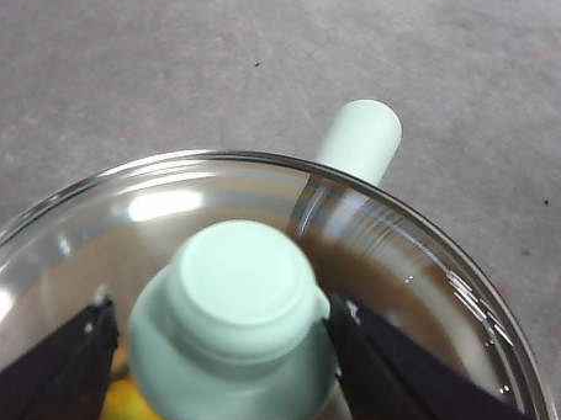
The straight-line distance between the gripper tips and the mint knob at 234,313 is 1.8 centimeters.
